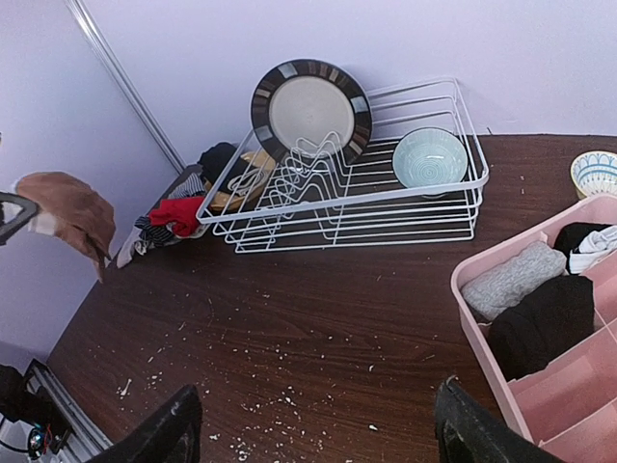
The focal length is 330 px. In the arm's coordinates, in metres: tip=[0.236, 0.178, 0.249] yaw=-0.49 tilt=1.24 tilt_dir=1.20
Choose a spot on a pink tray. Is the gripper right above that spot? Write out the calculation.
Pink tray: pixel (562, 407)
Going straight down, the gripper lands at: (405, 462)
Offset right in the picture ≈ 0.163 m
Offset up in the picture ≈ 0.012 m
Picture right, in the arm's axes = (cos(yaw), sin(yaw)) = (cos(-0.49), sin(-0.49)) = (0.882, -0.471)
Picture up, in the arm's axes = (-sin(yaw), cos(yaw)) = (0.471, 0.882)
Move = offset right × picture right + offset up × picture up = 0.163 × (0.882, -0.471) + 0.012 × (0.471, 0.882) = (0.149, -0.066) m
Target = tip + move = (0.236, 0.178) + (0.149, -0.066) = (0.385, 0.112) m
Length of the move = √(0.149² + (-0.066)²) = 0.163 m
Lined up (within 0.02 m)? 0.163 ≥ 0.02, so no
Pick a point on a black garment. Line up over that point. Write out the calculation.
Black garment: pixel (551, 320)
Going straight down, the gripper lands at: (405, 462)
Offset right in the picture ≈ 0.153 m
Offset up in the picture ≈ 0.077 m
Picture right, in the arm's axes = (cos(yaw), sin(yaw)) = (cos(-0.49), sin(-0.49)) = (0.882, -0.471)
Picture up, in the arm's axes = (-sin(yaw), cos(yaw)) = (0.471, 0.882)
Move = offset right × picture right + offset up × picture up = 0.153 × (0.882, -0.471) + 0.077 × (0.471, 0.882) = (0.171, -0.004) m
Target = tip + move = (0.236, 0.178) + (0.171, -0.004) = (0.407, 0.174) m
Length of the move = √(0.171² + (-0.004)²) = 0.171 m
Lined up to begin with (within 0.02 m)? 0.171 ≥ 0.02, so no
